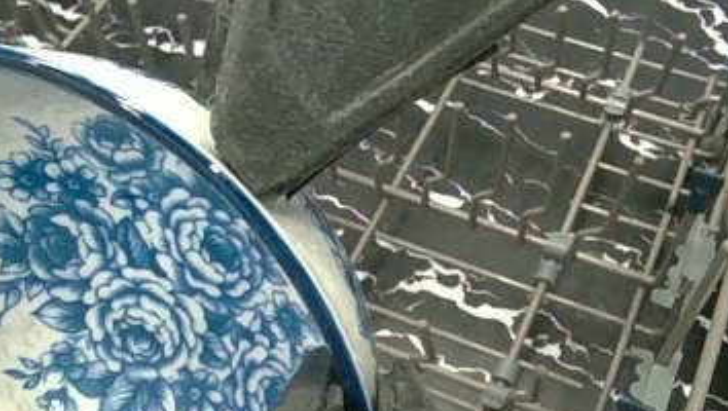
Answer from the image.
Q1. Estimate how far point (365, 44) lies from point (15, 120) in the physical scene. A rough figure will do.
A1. About 0.07 m, straight-line.

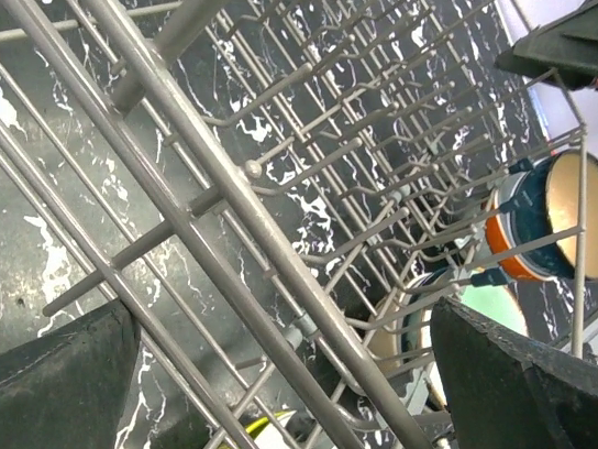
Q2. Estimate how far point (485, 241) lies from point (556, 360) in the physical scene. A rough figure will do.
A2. About 0.41 m, straight-line.

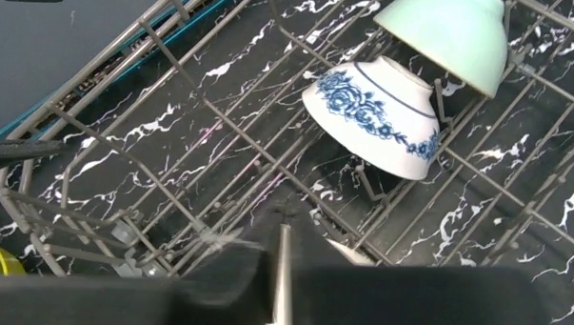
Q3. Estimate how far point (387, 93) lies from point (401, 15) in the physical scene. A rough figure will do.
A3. About 0.07 m, straight-line.

